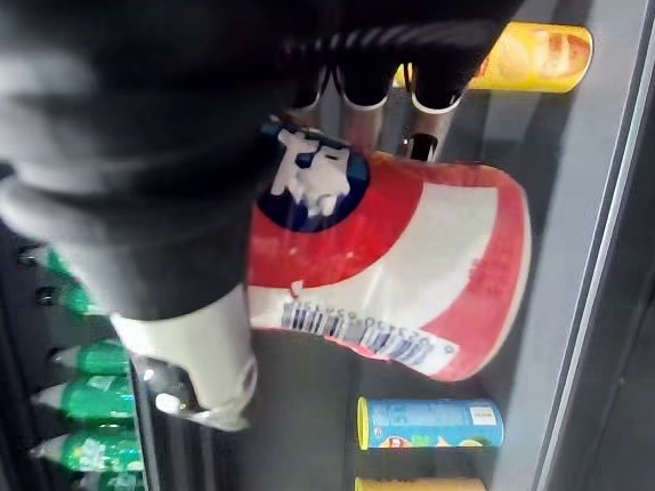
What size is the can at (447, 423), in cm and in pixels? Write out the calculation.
True size: about 20.8 cm
Endpoints: (357, 423), (502, 423)
Apparent size = 502 - 357 = 145 px
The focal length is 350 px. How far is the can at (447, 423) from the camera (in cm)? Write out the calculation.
Depth = focal length * true size / apparent size = 350 * 20.8 / 145 = 50.2 cm
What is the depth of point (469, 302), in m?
0.090
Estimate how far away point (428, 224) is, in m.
0.092
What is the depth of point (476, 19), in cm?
7.1
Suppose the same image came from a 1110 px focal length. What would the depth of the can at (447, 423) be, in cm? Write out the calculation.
Depth = focal length * true size / apparent size = 1110 * 20.8 / 145 = 159.2 cm
